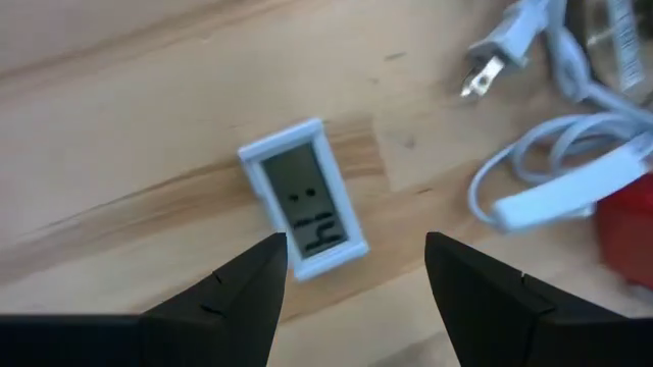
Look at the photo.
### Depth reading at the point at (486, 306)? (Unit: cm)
7cm

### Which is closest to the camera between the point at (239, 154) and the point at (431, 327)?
the point at (239, 154)

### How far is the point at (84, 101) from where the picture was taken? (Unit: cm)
12cm

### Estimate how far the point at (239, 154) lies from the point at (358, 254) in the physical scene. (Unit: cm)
7cm

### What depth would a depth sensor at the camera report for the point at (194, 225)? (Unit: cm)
14cm

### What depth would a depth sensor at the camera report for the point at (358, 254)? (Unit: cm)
15cm

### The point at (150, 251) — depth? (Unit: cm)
14cm

